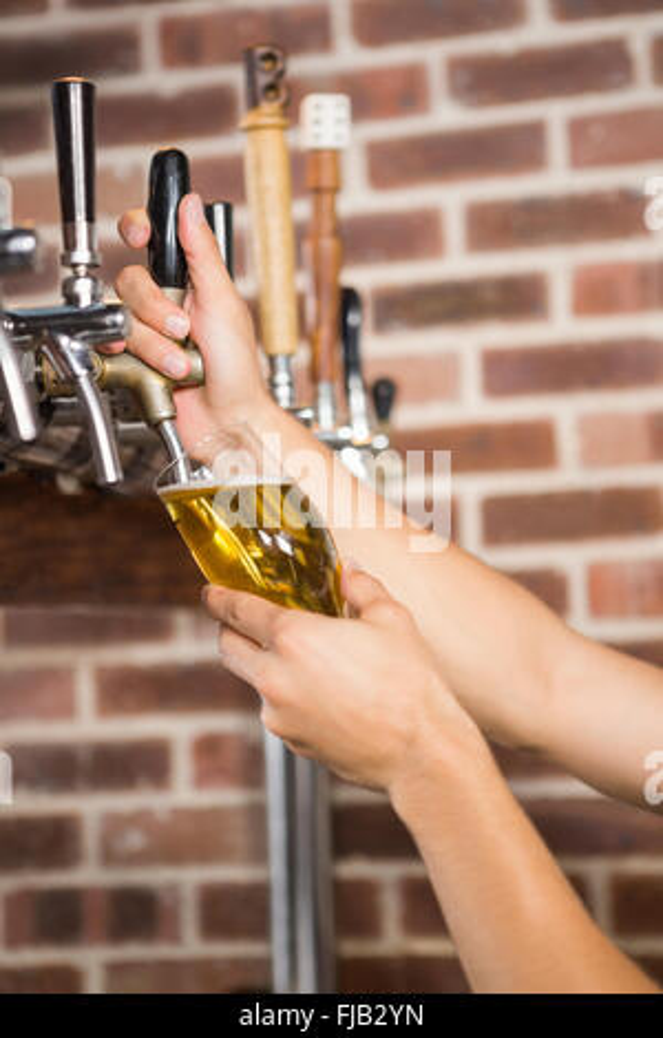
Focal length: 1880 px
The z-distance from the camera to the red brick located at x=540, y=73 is 6.7 ft.
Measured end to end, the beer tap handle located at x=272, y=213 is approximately 1.0 ft.
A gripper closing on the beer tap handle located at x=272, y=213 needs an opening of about 0.1 ft.
